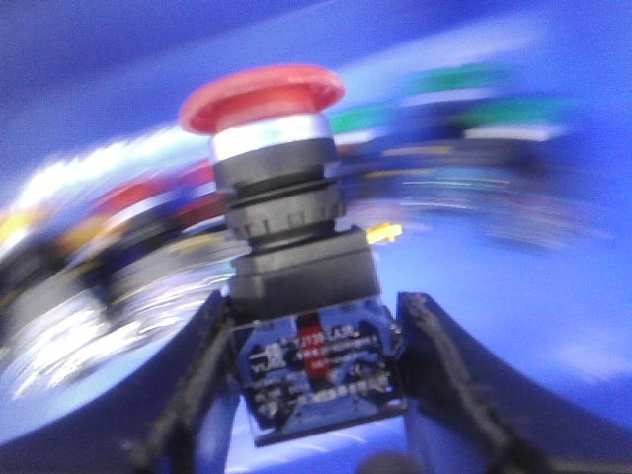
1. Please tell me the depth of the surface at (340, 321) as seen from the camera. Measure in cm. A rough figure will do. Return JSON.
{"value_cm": 10}
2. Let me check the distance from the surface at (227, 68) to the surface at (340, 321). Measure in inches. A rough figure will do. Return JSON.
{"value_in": 11}
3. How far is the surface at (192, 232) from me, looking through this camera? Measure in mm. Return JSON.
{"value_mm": 275}
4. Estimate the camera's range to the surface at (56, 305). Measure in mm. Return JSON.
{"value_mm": 281}
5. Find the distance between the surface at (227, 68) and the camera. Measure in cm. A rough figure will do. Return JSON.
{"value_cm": 33}
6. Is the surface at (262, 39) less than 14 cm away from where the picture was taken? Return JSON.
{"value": false}
